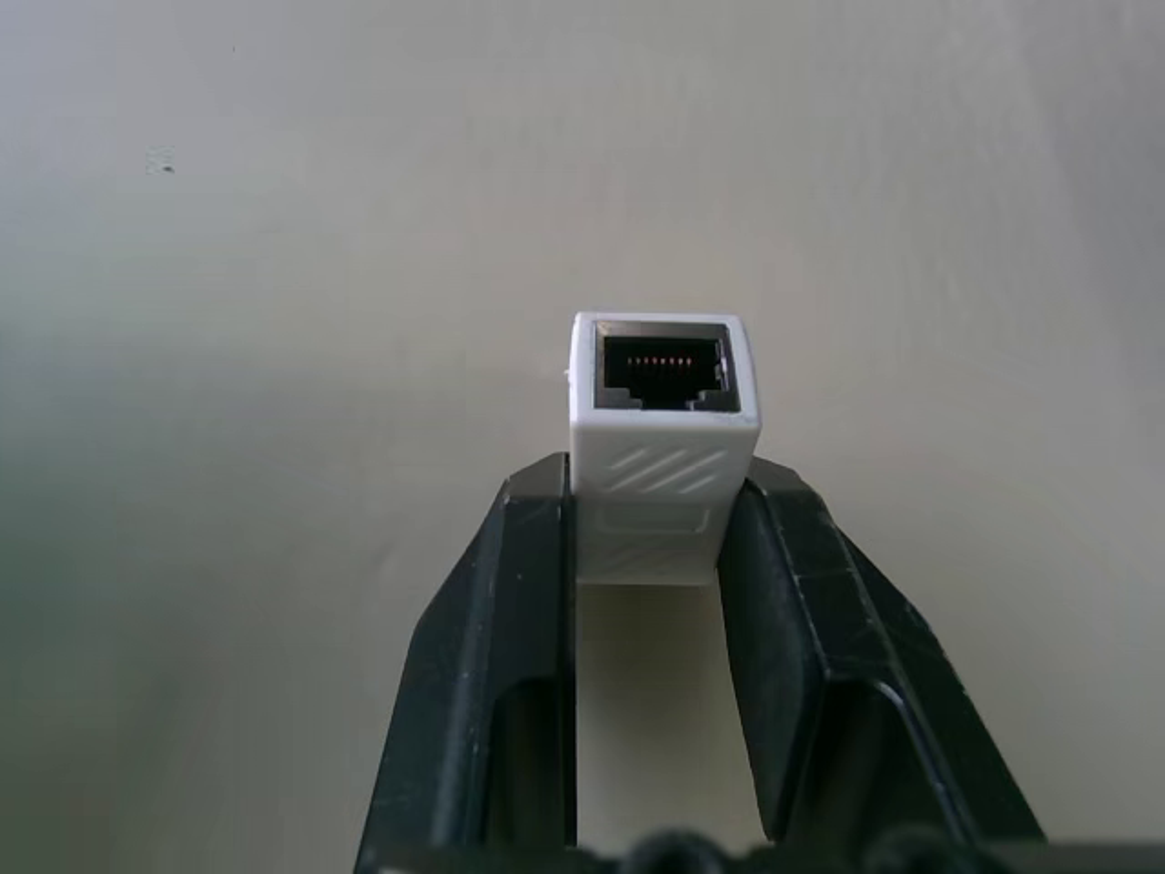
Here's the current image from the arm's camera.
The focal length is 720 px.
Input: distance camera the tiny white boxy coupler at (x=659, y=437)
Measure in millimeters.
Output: 78 millimeters.
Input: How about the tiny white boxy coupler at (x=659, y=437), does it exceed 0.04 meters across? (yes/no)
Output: No.
